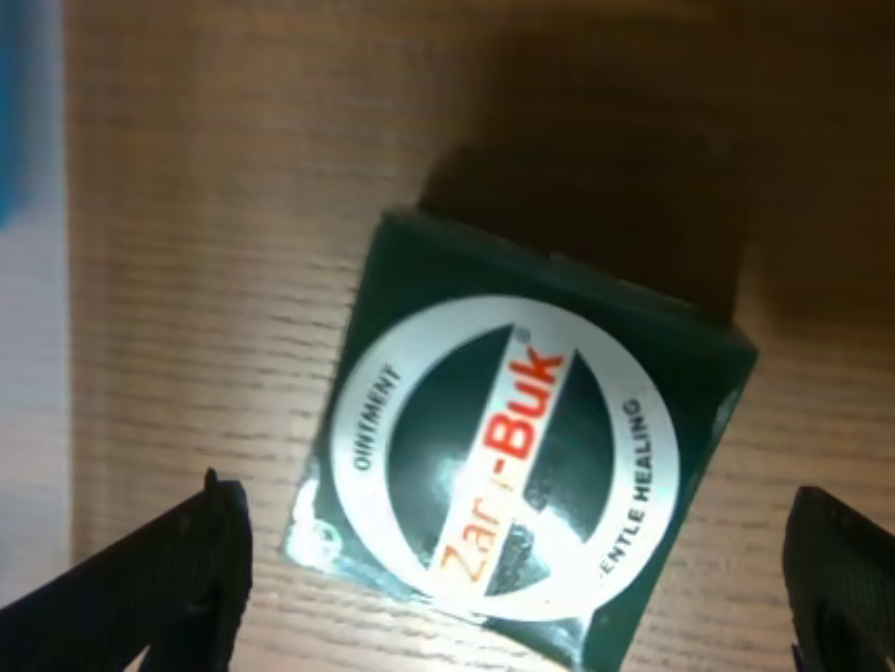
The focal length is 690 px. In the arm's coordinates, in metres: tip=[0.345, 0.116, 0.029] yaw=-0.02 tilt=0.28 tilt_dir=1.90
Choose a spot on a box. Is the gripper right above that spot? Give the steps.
Box: at (538, 384)
Where the gripper would land: (519, 515)
Gap right in the image: about 0.003 m
Gap up in the image: about 0.020 m
Image right, in the arm's axes = (cos(yaw), sin(yaw)) = (cos(-0.02), sin(-0.02)) = (1.000, -0.020)
Image up, in the arm's axes = (-sin(yaw), cos(yaw)) = (0.020, 1.000)
Move = gap right * image right + gap up * image up = 0.003 * (1.000, -0.020) + 0.020 * (0.020, 1.000) = (0.003, 0.020) m
Target = tip + move = (0.345, 0.116) + (0.003, 0.020) = (0.348, 0.136) m
Distance to move = sqrt(0.003^2 + 0.020^2) = 0.02022 m
Lined up (within 0.02 m)? 0.02022 >= 0.02, so no
